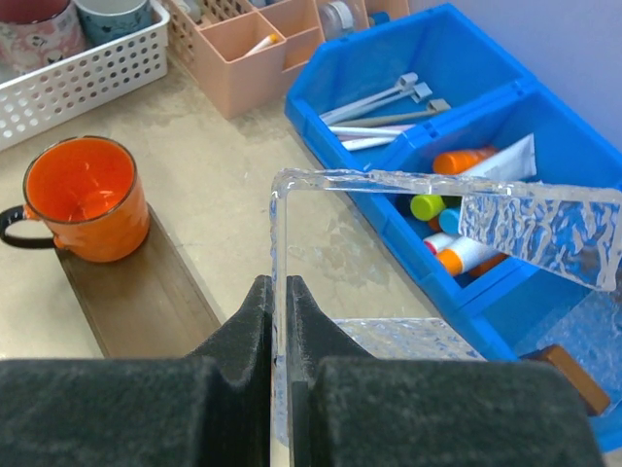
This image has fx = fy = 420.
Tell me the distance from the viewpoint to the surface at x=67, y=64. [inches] 17.0 inches
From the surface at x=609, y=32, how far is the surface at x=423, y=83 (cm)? 21.2 centimeters
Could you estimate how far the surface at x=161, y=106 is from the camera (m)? 0.529 meters
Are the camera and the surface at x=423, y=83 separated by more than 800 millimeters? no
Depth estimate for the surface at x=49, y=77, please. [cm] 42.7 centimeters
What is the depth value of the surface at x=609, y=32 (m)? 0.455 meters
